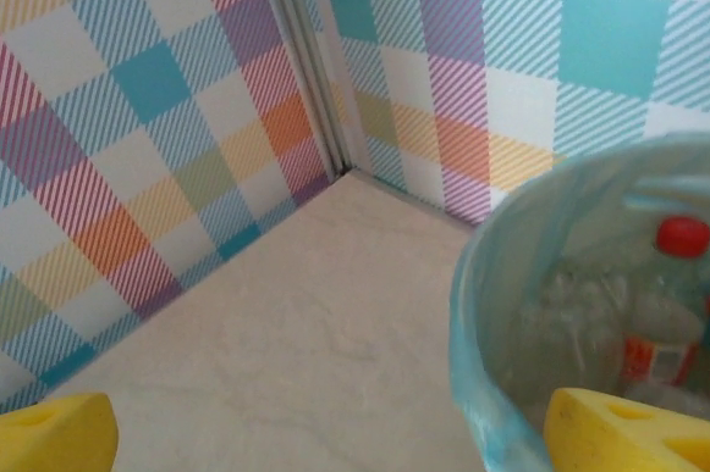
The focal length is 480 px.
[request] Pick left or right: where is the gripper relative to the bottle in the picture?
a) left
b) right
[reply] a
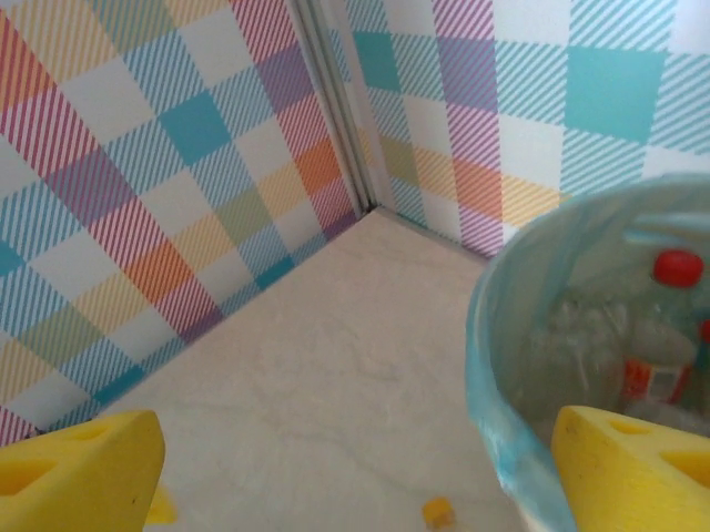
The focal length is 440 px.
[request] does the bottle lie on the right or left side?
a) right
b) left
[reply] a
